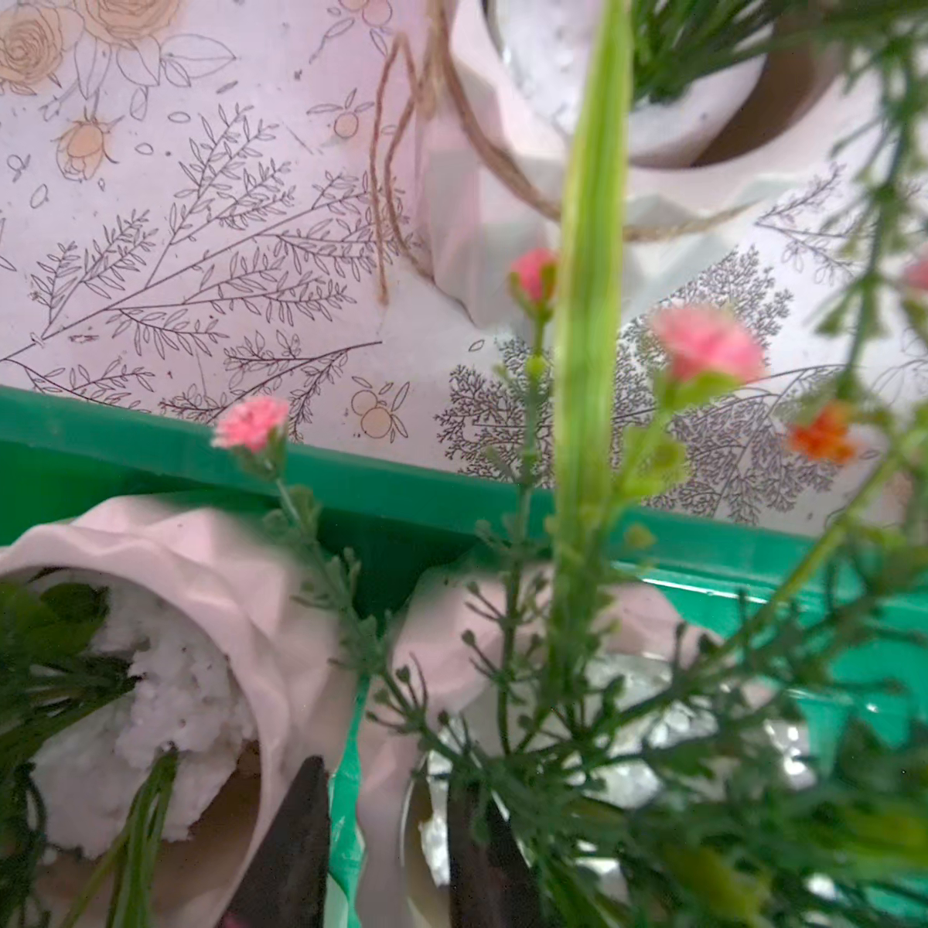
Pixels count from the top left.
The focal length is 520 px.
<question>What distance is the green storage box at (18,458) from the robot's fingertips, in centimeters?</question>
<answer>Approximately 10.8 centimeters</answer>
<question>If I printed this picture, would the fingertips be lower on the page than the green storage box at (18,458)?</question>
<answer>Yes</answer>
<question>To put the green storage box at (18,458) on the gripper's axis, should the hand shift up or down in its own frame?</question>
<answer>Up</answer>
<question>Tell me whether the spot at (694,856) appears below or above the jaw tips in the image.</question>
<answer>Below</answer>
